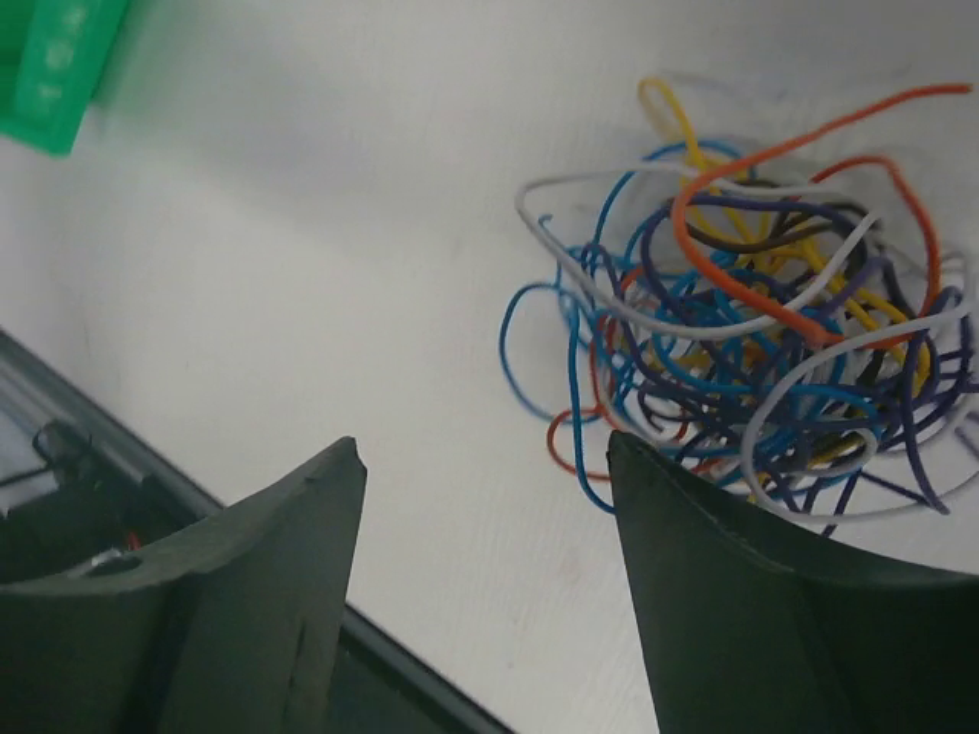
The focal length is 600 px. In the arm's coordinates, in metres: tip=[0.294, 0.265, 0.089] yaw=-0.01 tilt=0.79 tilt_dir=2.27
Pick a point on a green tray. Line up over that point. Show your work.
Green tray: at (55, 42)
Where the gripper would land: (603, 370)
Gap right in the picture: about -0.262 m
Gap up in the picture: about 0.126 m
Picture right, in the arm's axes = (cos(yaw), sin(yaw)) = (cos(-0.01), sin(-0.01)) = (1.000, -0.010)
Picture up, in the arm's axes = (-sin(yaw), cos(yaw)) = (0.010, 1.000)
Move = gap right * picture right + gap up * picture up = -0.262 * (1.000, -0.010) + 0.126 * (0.010, 1.000) = (-0.261, 0.129) m
Target = tip + move = (0.294, 0.265) + (-0.261, 0.129) = (0.033, 0.394) m
Distance to move = sqrt((-0.261)^2 + 0.129^2) = 0.291 m
Lined up before moving (within 0.02 m)? 0.291 >= 0.02, so no
